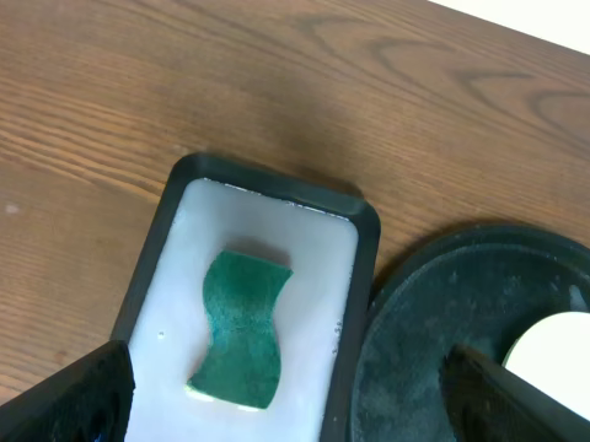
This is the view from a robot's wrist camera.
What is the two-direction offset between the gripper axis and the green sponge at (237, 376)?
[a] 1 inch to the left and 7 inches down
[b] 1 inch to the left and 7 inches up
[c] 1 inch to the right and 7 inches down
[d] 1 inch to the right and 7 inches up
[a] 1 inch to the left and 7 inches down
How far must you still advance to be level with the green sponge?
[a] 3 inches
[b] 2 inches
[c] 6 inches
[c] 6 inches
